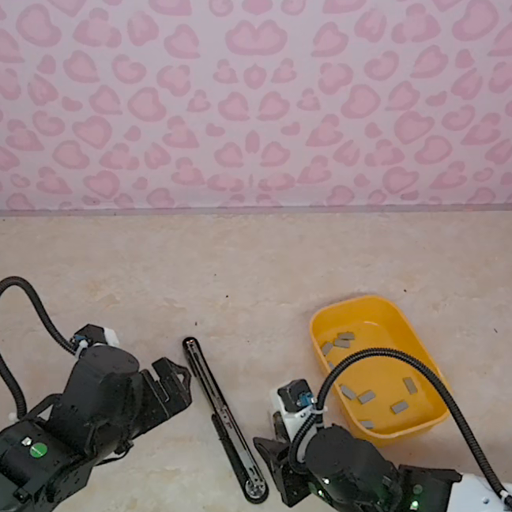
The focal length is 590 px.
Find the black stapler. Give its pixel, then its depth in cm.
(251, 481), 85.3 cm
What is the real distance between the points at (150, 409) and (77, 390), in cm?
13.4
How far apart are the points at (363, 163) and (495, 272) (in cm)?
33.0
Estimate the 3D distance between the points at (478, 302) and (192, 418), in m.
0.57
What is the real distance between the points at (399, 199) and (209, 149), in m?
0.42
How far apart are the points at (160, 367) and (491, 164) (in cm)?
84.5
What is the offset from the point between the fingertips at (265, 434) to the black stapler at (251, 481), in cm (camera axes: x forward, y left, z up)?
4.4, 1.7, -8.1
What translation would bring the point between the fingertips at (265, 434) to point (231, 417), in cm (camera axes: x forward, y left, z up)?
12.0, 4.6, -0.9
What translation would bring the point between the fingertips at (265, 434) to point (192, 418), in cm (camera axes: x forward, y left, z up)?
13.6, 10.8, -1.4
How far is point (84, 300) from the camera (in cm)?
109.7
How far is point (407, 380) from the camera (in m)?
0.98
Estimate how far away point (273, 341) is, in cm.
103.3
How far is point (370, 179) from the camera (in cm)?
121.9
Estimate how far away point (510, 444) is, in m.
0.92
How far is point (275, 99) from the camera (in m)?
1.08
